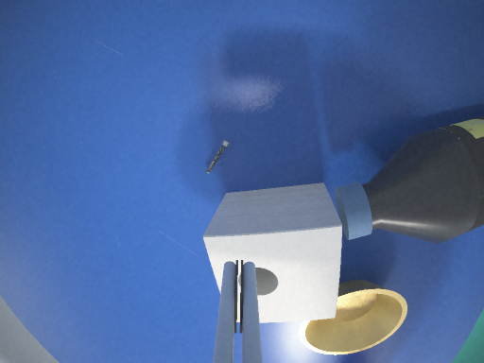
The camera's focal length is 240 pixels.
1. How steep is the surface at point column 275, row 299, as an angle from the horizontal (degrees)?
Approximately 0 deg.
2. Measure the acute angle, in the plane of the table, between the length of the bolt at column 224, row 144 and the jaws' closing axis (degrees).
Approximately 58 deg.
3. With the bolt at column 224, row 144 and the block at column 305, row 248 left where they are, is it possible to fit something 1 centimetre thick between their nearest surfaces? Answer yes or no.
Yes.
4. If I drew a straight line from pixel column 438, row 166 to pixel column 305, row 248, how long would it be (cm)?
Approximately 8 centimetres.
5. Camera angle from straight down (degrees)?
Approximately 22 deg.
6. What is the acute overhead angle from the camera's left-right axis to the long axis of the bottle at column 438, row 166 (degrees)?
Approximately 18 deg.
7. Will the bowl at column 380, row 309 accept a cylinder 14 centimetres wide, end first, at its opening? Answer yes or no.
No.
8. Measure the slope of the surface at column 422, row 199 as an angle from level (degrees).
Approximately 35 deg.
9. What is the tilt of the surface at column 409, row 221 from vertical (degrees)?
Approximately 59 deg.
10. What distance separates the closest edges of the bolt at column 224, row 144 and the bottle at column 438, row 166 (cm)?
Approximately 7 centimetres.
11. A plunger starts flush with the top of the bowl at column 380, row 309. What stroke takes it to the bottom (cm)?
Approximately 3 centimetres.
